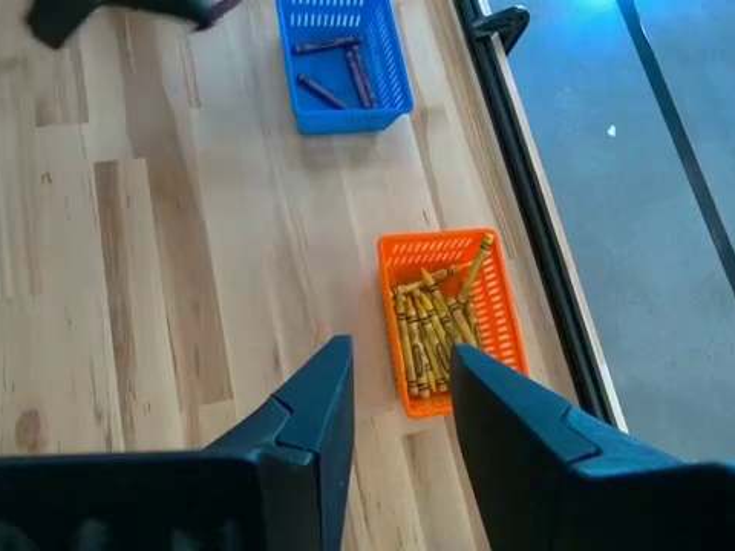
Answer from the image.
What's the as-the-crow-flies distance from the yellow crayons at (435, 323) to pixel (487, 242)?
8.7 centimeters
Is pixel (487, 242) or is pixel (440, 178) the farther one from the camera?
pixel (440, 178)
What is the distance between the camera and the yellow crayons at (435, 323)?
45.7 centimeters
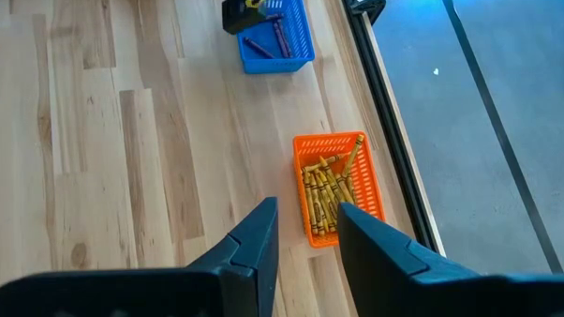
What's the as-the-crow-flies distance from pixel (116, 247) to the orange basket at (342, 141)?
33.8 centimeters
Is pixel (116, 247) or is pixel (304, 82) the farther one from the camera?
pixel (304, 82)
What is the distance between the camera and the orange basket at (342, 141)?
44.8 centimeters
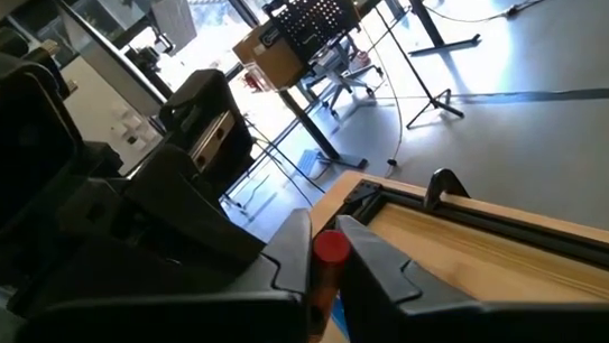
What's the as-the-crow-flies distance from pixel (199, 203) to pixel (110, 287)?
4.0 centimeters
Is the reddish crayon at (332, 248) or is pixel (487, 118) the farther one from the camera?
pixel (487, 118)
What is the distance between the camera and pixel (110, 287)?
11.7 centimeters
